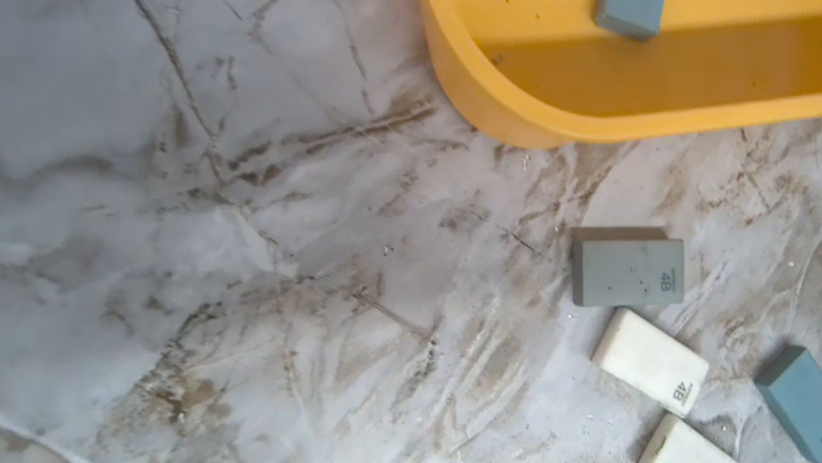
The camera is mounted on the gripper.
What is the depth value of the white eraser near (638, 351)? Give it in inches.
8 inches.
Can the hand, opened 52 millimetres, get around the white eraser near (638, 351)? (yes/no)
Yes.
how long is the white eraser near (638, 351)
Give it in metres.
0.05 metres.
